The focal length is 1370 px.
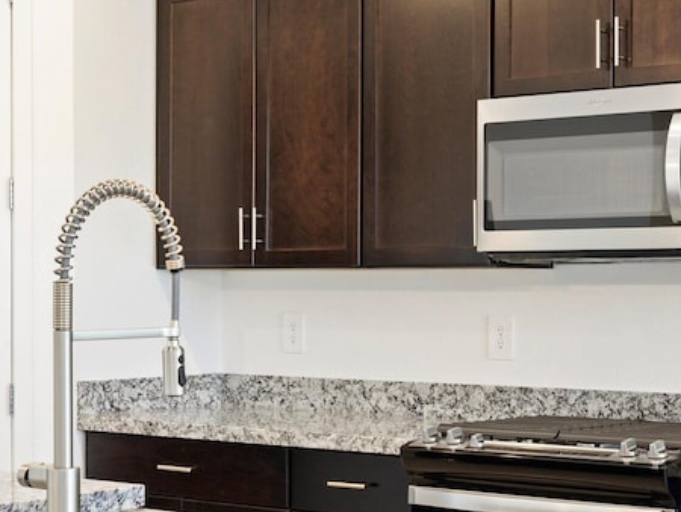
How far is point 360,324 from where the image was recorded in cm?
419

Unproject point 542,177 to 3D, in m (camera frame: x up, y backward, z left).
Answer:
(0.19, -3.40, -0.50)

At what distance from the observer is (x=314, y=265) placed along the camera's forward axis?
3886 millimetres

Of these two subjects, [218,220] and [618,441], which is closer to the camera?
[618,441]

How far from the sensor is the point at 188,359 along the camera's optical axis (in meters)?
4.37

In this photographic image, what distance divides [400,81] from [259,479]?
3.73 ft

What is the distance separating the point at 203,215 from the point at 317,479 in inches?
40.1

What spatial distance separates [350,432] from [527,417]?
538 millimetres

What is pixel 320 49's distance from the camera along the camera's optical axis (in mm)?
3898

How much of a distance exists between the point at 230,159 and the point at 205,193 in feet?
0.46

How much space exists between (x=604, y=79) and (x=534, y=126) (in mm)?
207

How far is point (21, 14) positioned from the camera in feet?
13.3

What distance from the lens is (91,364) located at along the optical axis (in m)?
4.12

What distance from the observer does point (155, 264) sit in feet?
14.1

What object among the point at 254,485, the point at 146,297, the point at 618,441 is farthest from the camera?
the point at 146,297

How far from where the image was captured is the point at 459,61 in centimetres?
361

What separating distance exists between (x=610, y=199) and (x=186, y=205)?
1.44m

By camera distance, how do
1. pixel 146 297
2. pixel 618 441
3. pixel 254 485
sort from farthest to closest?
pixel 146 297, pixel 254 485, pixel 618 441

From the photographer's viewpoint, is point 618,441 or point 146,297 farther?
point 146,297

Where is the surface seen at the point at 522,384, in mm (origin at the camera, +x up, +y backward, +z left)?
(-362, -3854, -517)

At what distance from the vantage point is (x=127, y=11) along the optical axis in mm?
4286

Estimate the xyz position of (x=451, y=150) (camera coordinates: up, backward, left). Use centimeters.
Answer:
(28, -362, -29)
